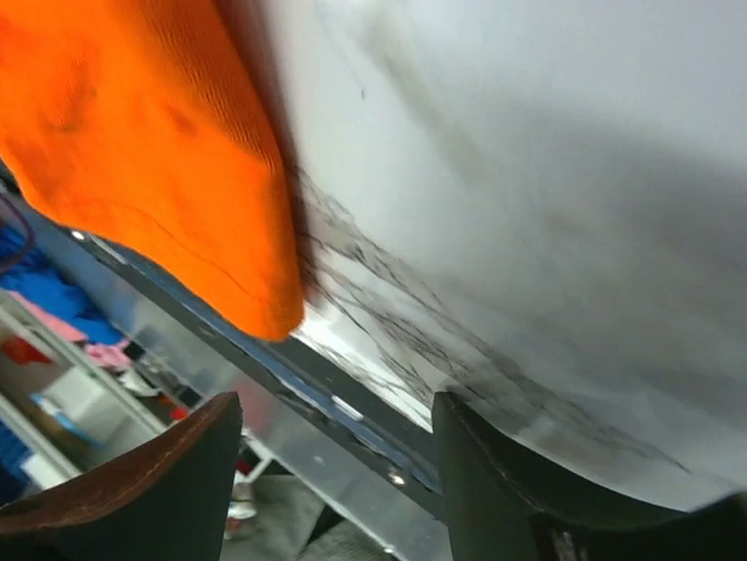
Q: find the forward offset of the orange cloth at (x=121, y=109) from the fingertips along the gripper's pointing direction
Measure in millimeters.
A: I'd say 36 mm.
Q: In this wrist-cam shot, is the orange cloth on the left or the right side of the fingers?
A: My answer: left.
